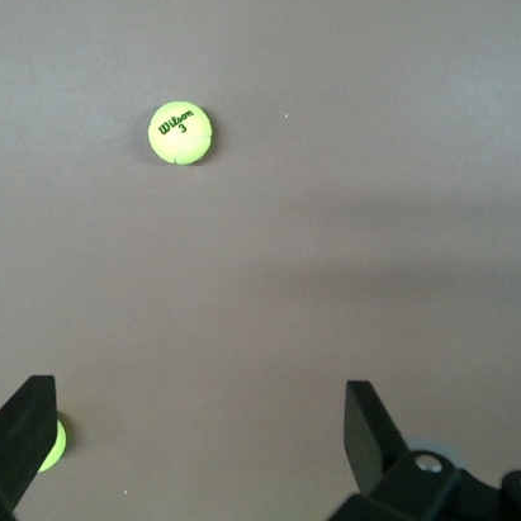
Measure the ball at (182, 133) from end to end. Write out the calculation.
True size ~ 6.7 cm
Opposite edges: (148, 133), (211, 133)
Size in pixels = 211 - 148 = 63 px
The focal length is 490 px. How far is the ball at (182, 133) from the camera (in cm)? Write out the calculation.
Depth = focal length * true size / size in pixels = 490 * 6.7 / 63 = 52.1 cm
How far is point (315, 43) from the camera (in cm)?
56.1
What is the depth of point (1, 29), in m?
0.564
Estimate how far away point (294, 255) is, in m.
0.599
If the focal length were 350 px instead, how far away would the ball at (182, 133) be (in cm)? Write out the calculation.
Depth = focal length * true size / size in pixels = 350 * 6.7 / 63 = 37.2 cm
